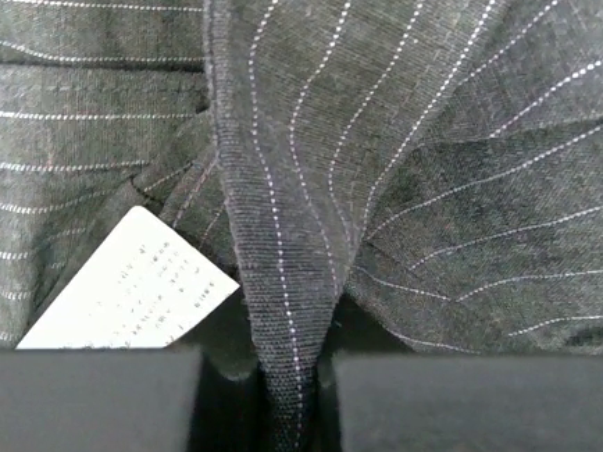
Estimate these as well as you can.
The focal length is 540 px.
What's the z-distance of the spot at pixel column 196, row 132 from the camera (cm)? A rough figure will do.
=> 16 centimeters
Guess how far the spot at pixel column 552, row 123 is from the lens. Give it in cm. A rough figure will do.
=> 14 centimeters
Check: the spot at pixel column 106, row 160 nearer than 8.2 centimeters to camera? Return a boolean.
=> False
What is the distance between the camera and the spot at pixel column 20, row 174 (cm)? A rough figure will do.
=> 16 centimeters
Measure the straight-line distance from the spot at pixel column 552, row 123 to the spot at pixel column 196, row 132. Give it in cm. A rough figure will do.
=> 10 centimeters
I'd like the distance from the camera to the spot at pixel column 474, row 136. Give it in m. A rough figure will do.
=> 0.15 meters
